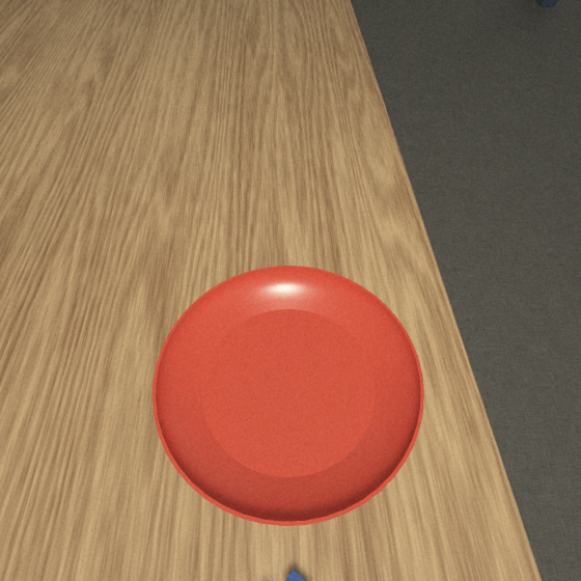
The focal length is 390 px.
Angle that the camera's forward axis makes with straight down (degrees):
34
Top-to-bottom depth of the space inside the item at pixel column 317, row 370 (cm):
2.7
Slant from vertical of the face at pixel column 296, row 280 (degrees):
46
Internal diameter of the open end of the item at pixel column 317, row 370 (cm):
21.7
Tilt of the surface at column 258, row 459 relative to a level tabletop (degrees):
0
